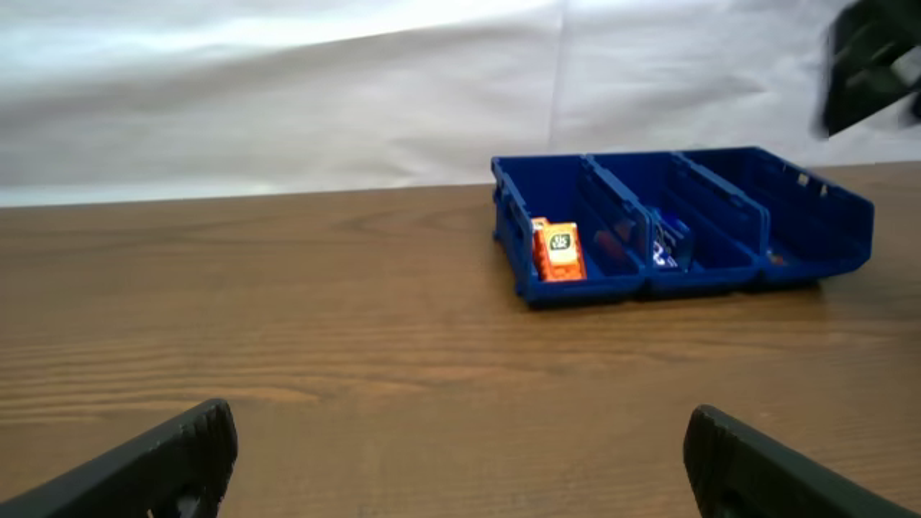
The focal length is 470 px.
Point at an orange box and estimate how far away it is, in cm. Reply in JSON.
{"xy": [557, 245], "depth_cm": 40.0}
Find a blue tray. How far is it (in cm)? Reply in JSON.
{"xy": [782, 228], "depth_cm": 46.7}
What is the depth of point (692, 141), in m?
0.628
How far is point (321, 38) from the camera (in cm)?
51.2
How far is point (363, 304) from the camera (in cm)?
40.6
